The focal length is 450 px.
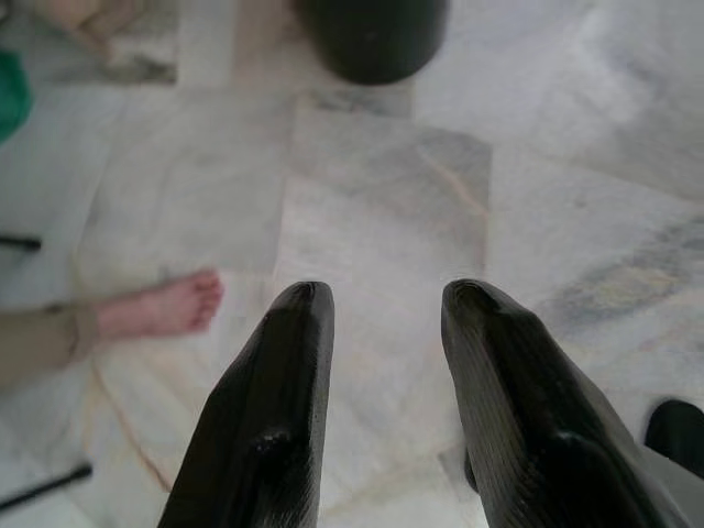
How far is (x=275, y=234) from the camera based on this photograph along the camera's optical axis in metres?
0.724

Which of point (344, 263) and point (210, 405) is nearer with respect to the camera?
point (210, 405)

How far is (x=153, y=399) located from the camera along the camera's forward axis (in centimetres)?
71.2

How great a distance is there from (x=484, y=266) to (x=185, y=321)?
469 mm

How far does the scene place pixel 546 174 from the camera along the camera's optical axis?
661 millimetres

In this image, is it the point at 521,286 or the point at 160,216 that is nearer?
the point at 521,286

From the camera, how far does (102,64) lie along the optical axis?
0.862 m

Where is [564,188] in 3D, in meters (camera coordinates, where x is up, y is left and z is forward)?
(0.107, -0.307, 0.653)

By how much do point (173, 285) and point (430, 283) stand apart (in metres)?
0.410

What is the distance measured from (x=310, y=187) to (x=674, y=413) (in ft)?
1.982

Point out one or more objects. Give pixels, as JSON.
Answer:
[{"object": "bin", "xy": [373, 35]}]

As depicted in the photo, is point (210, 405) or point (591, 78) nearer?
point (210, 405)

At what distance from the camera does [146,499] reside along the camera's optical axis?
689 mm

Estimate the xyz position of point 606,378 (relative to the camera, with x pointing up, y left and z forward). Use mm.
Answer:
(-159, -341, 603)

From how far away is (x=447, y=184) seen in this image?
0.683m

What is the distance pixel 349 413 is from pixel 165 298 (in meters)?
0.337

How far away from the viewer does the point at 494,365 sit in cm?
6.7

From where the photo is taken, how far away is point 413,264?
0.668 metres
